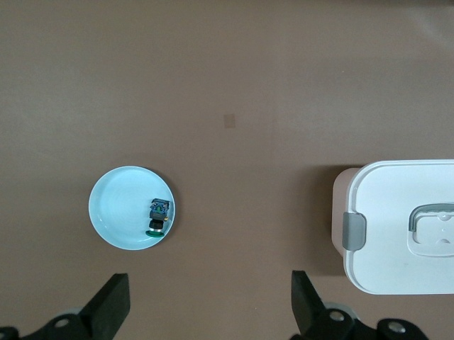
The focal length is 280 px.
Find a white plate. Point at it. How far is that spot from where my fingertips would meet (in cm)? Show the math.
Where the fingertips would meet: at (212, 276), depth ≈ 16.4 cm
White plate: at (122, 196), depth ≈ 59.6 cm
Ahead = object depth − fingertip depth = 59.6 − 16.4 = 43.2 cm
Right of the fingertips ≈ -22.2 cm
Down from the fingertips ≈ -1.1 cm
Straight-line distance = √(ahead² + right² + down²) = √(43.2² + (-22.2)² + (-1.1)²) = 48.6 cm
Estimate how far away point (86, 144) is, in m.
0.583
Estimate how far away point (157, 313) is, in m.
0.632
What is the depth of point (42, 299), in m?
0.622
